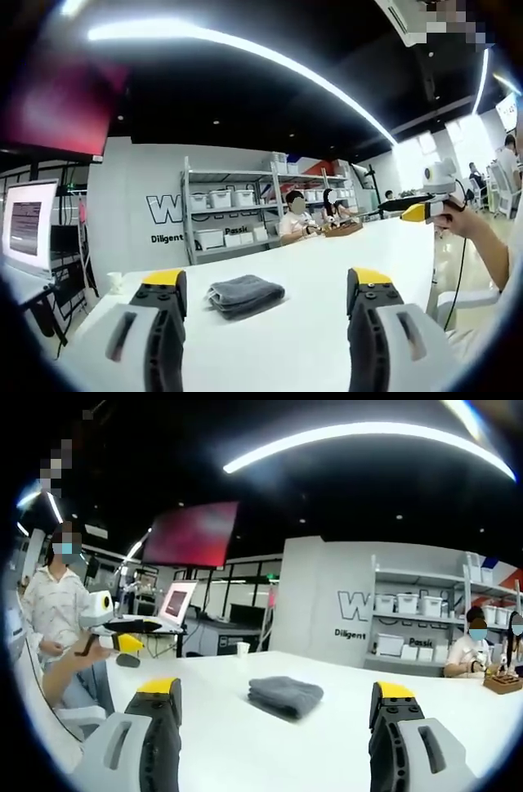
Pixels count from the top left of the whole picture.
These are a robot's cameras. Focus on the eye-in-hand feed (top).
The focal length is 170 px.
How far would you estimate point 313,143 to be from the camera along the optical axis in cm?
416.9

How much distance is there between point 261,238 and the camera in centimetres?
292.8

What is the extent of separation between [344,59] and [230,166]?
289.6cm

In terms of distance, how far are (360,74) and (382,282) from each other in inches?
132.46

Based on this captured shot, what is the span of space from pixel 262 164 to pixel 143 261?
2.983 metres

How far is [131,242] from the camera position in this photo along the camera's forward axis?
2016mm

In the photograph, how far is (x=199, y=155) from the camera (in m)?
3.044

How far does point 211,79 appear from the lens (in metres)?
1.920

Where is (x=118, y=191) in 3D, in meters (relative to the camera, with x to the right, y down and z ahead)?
(-2.197, -0.068, 1.908)

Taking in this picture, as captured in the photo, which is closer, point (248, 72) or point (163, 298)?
point (163, 298)

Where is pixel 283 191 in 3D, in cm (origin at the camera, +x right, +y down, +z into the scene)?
(41.6, -10.2, 385.9)

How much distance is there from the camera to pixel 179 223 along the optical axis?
2.565 meters

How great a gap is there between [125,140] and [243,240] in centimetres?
266.5

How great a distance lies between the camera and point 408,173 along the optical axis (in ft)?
13.666

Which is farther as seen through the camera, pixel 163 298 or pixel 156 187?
pixel 156 187

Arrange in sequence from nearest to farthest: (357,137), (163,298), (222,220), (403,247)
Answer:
1. (163,298)
2. (403,247)
3. (222,220)
4. (357,137)

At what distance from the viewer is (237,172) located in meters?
2.749
